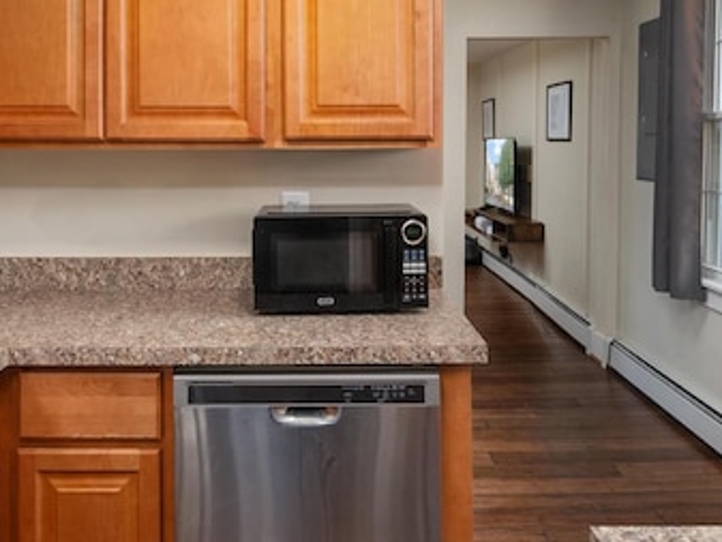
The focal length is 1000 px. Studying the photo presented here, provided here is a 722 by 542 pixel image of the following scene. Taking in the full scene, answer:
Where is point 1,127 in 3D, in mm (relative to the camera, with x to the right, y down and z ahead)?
(-928, -370, 2522)

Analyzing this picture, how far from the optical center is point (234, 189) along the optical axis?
9.62 ft

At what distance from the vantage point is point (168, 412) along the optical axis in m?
2.17

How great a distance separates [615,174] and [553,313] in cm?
179

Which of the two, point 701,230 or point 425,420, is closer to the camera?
point 425,420

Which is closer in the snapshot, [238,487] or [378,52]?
[238,487]

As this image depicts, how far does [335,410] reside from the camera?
2156 millimetres

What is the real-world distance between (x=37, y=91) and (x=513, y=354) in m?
4.42

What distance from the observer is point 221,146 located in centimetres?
259

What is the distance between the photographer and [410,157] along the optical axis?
9.63 feet

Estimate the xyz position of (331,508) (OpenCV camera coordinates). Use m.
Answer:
(-0.07, 0.52, 2.17)

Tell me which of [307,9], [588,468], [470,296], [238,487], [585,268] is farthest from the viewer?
[470,296]

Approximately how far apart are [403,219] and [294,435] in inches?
24.4

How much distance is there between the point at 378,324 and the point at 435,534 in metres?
0.50

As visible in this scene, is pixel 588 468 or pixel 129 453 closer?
pixel 129 453

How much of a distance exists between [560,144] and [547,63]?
751 millimetres

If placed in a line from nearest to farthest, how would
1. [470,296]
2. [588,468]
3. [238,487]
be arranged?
[238,487]
[588,468]
[470,296]

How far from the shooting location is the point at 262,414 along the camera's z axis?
2.15 metres

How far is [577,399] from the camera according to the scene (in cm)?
533

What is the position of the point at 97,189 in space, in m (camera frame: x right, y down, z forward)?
(-0.78, -0.24, 2.92)

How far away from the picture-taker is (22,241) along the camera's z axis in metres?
2.92

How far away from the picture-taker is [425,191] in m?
2.94

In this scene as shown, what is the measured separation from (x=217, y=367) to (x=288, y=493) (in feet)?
1.03
